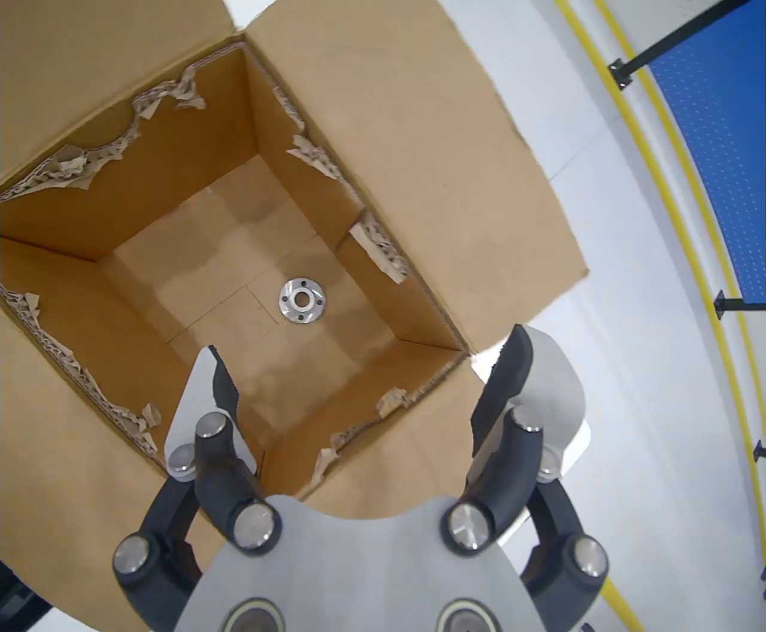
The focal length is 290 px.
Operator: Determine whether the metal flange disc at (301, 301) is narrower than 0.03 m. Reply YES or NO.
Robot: NO.
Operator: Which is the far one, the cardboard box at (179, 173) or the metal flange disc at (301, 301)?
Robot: The metal flange disc.
